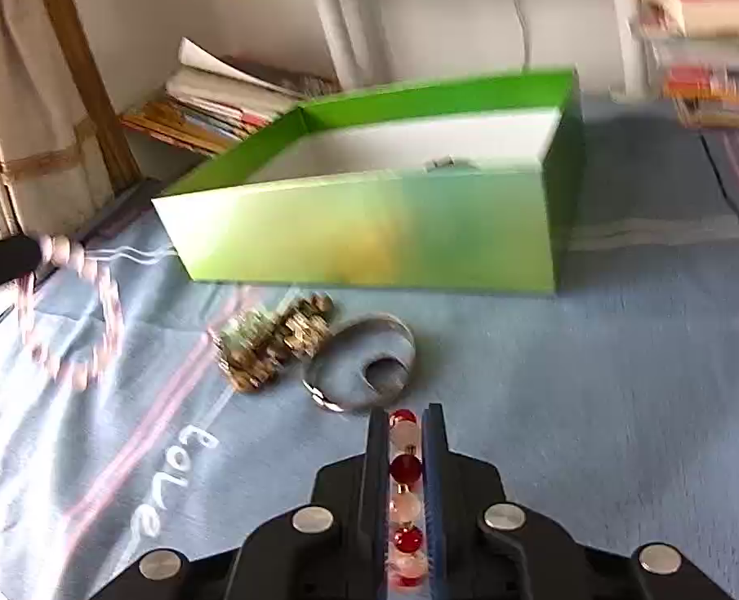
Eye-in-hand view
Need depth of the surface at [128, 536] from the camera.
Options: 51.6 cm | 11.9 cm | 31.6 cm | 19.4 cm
19.4 cm
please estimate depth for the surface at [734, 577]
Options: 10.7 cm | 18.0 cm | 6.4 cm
10.7 cm
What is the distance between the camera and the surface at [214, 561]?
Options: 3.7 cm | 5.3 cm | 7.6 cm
7.6 cm
